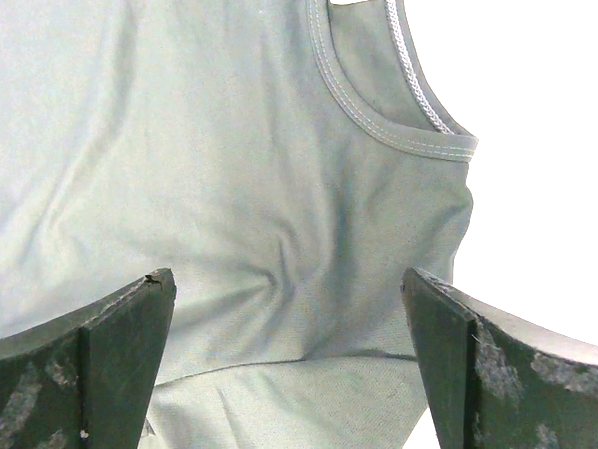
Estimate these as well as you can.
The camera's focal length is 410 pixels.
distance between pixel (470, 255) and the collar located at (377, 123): 0.087 metres
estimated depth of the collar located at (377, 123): 0.225 metres
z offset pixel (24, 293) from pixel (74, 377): 0.190 metres
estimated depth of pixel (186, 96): 0.252 metres
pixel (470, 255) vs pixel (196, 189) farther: pixel (196, 189)
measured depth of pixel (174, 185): 0.250 metres
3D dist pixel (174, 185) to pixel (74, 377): 0.181 metres
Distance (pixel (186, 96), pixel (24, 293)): 0.175 metres
